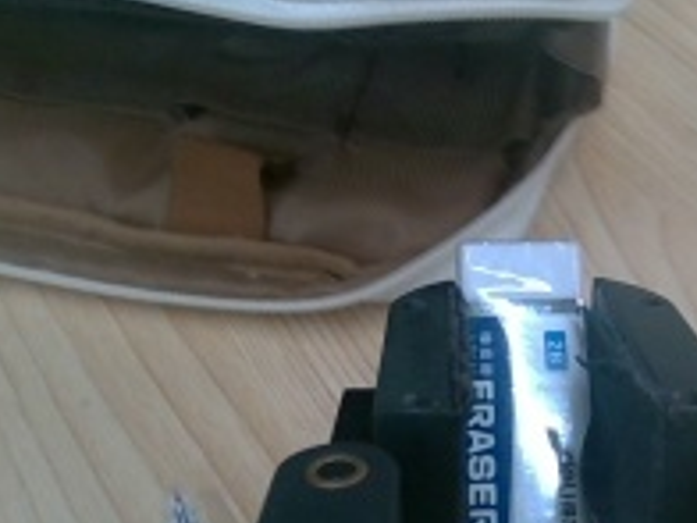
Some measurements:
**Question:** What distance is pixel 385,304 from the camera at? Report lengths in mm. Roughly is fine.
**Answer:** 175

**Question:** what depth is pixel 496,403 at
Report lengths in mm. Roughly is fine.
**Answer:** 89

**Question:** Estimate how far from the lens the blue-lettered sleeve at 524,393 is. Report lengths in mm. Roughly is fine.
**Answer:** 88

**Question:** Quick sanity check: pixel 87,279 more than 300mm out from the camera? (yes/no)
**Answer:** no

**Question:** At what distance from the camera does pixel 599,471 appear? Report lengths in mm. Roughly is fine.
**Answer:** 82

